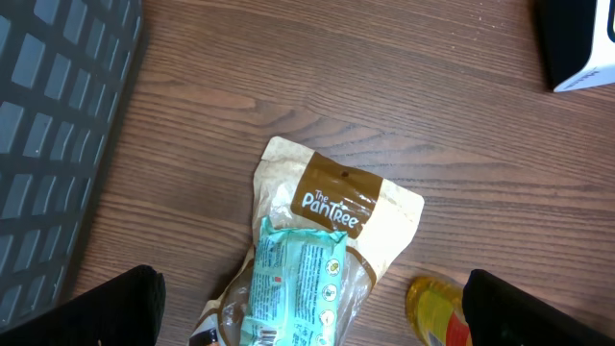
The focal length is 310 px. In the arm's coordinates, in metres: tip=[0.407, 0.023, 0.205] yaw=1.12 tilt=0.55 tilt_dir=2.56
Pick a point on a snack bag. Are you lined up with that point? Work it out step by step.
Snack bag: at (314, 193)
Where the gripper would land: (292, 233)
Gap right in the picture: about 0.020 m
Gap up in the picture: about 0.033 m
Picture right, in the arm's axes = (cos(yaw), sin(yaw)) = (cos(1.12), sin(1.12)) = (0.436, 0.900)
Picture up, in the arm's axes = (-sin(yaw), cos(yaw)) = (-0.900, 0.436)
Move = gap right * picture right + gap up * picture up = 0.020 * (0.436, 0.900) + 0.033 * (-0.900, 0.436) = (-0.021, 0.032) m
Target = tip + move = (0.407, 0.023) + (-0.021, 0.032) = (0.386, 0.055) m
Distance to move = sqrt((-0.021)^2 + 0.032^2) = 0.038 m
Lined up (within 0.02 m)? 0.038 >= 0.02, so no
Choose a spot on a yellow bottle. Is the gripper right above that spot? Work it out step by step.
Yellow bottle: at (434, 310)
Where the gripper would land: (292, 233)
Gap right in the picture: about 0.117 m
Gap up in the picture: about -0.062 m
Picture right, in the arm's axes = (cos(yaw), sin(yaw)) = (cos(1.12), sin(1.12)) = (0.436, 0.900)
Picture up, in the arm's axes = (-sin(yaw), cos(yaw)) = (-0.900, 0.436)
Move = gap right * picture right + gap up * picture up = 0.117 * (0.436, 0.900) + (-0.062) * (-0.900, 0.436) = (0.107, 0.078) m
Target = tip + move = (0.407, 0.023) + (0.107, 0.078) = (0.514, 0.101) m
Distance to move = sqrt(0.107^2 + 0.078^2) = 0.132 m
Lined up (within 0.02 m)? 0.132 >= 0.02, so no
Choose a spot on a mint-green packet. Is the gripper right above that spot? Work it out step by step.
Mint-green packet: at (291, 313)
Where the gripper would land: (292, 233)
Gap right in the picture: about 0.000 m
Gap up in the picture: about -0.062 m
Picture right, in the arm's axes = (cos(yaw), sin(yaw)) = (cos(1.12), sin(1.12)) = (0.436, 0.900)
Picture up, in the arm's axes = (-sin(yaw), cos(yaw)) = (-0.900, 0.436)
Move = gap right * picture right + gap up * picture up = 0.000 * (0.436, 0.900) + (-0.062) * (-0.900, 0.436) = (0.056, -0.027) m
Target = tip + move = (0.407, 0.023) + (0.056, -0.027) = (0.463, -0.004) m
Distance to move = sqrt(0.056^2 + (-0.027)^2) = 0.062 m
Lined up (within 0.02 m)? 0.062 >= 0.02, so no
